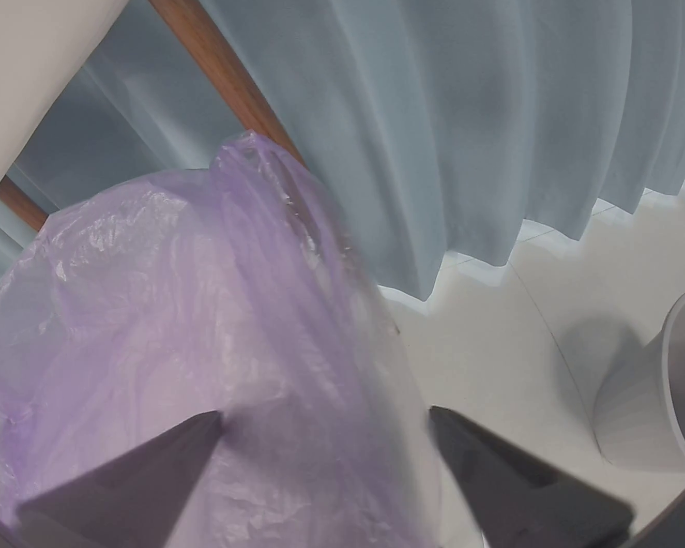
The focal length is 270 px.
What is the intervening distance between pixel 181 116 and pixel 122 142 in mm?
131

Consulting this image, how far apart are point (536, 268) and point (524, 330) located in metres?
0.154

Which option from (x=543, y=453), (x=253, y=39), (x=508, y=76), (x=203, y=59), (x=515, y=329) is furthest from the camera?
(x=515, y=329)

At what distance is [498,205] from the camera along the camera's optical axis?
1.317 feet

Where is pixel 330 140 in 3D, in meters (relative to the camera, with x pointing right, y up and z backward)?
(-0.011, 0.146, -0.275)

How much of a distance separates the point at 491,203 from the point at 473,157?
0.093 m

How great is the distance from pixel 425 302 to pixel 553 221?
1.064 feet

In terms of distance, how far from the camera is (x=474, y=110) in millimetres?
284

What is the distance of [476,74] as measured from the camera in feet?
0.802

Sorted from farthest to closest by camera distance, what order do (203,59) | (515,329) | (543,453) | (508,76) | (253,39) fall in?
(515,329), (543,453), (508,76), (253,39), (203,59)

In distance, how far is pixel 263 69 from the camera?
216 mm

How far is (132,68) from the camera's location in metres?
0.168

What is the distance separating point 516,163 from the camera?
13.08 inches

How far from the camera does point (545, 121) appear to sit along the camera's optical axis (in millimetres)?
349

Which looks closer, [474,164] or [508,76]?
[508,76]

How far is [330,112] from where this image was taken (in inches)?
9.67

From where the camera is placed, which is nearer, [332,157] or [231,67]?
[231,67]

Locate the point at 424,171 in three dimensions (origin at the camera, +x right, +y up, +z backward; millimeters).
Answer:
(118, 146, -363)

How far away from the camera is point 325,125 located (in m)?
0.261

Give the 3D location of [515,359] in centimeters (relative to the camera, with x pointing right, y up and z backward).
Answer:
(32.9, -15.8, -44.7)

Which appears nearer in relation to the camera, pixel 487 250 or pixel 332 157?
pixel 332 157

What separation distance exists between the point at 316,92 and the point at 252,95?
12.6cm

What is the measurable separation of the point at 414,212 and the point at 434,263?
0.577 ft
